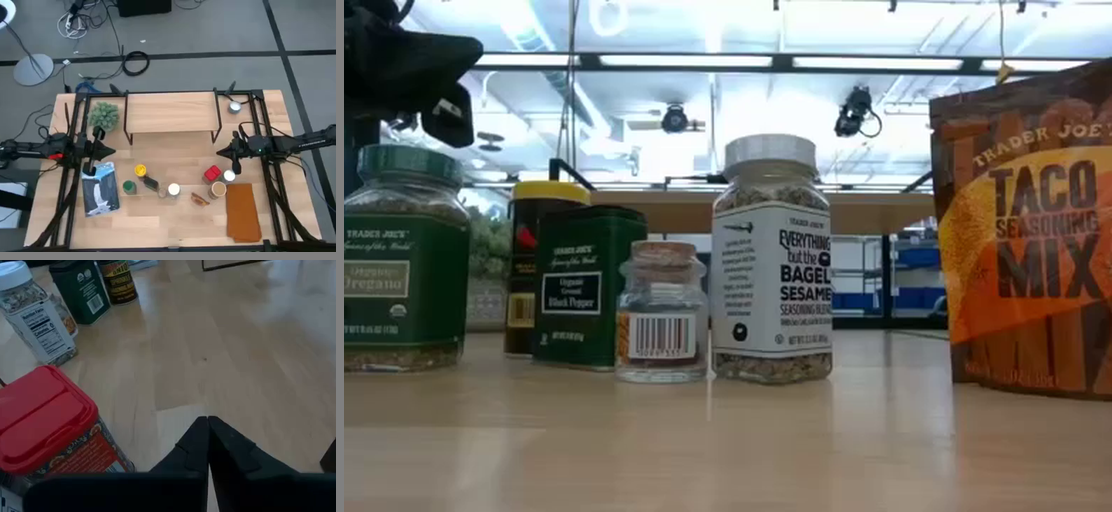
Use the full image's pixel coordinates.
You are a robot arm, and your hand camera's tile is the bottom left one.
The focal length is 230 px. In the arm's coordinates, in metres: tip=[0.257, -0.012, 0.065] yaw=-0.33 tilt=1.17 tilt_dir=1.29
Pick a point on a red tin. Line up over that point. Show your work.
Red tin: pixel (37, 424)
Where the gripper would land: (213, 489)
Offset right in the picture ≈ -0.083 m
Offset up in the picture ≈ 0.000 m
Picture right, in the arm's axes = (cos(yaw), sin(yaw)) = (cos(-0.33), sin(-0.33)) = (0.946, -0.324)
Picture up, in the arm's axes = (-sin(yaw), cos(yaw)) = (0.324, 0.946)
Move = offset right * picture right + offset up * picture up = -0.083 * (0.946, -0.324) + 0.000 * (0.324, 0.946) = (-0.079, 0.027) m
Target = tip + move = (0.257, -0.012) + (-0.079, 0.027) = (0.178, 0.015) m
Length of the move = sqrt((-0.079)^2 + 0.027^2) = 0.083 m
Already lined up (within 0.02 m)? 0.083 >= 0.02, so no
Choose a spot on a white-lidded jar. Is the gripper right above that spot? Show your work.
White-lidded jar: pixel (26, 309)
Where the gripper would land: (213, 489)
Offset right in the picture ≈ -0.172 m
Offset up in the picture ≈ 0.150 m
Picture right, in the arm's axes = (cos(yaw), sin(yaw)) = (cos(-0.33), sin(-0.33)) = (0.946, -0.324)
Picture up, in the arm's axes = (-sin(yaw), cos(yaw)) = (0.324, 0.946)
Move = offset right * picture right + offset up * picture up = -0.172 * (0.946, -0.324) + 0.150 * (0.324, 0.946) = (-0.114, 0.198) m
Target = tip + move = (0.257, -0.012) + (-0.114, 0.198) = (0.143, 0.186) m
Length of the move = sqrt((-0.114)^2 + 0.198^2) = 0.228 m
Lined up (within 0.02 m)? 0.228 >= 0.02, so no
